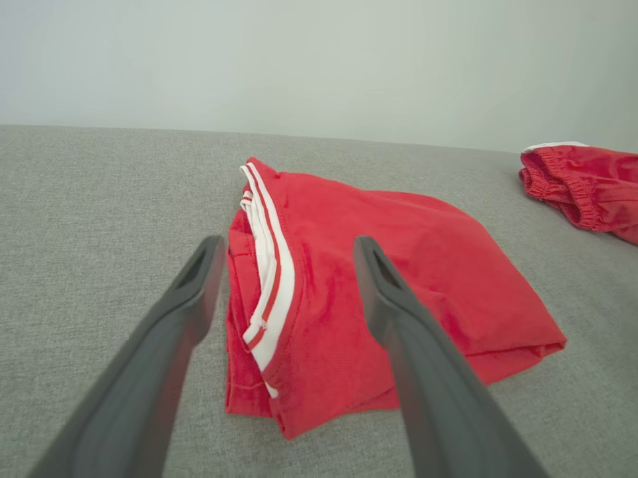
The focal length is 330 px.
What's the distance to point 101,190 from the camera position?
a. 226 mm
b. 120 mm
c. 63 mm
a.

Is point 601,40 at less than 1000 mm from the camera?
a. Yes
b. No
a.

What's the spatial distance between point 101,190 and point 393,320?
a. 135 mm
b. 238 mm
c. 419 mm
b.

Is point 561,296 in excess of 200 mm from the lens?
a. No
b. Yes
b.

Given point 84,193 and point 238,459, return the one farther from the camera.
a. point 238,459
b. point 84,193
b.

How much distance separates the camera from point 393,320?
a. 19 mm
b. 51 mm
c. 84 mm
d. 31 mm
c.

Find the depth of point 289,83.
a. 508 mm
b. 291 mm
a.

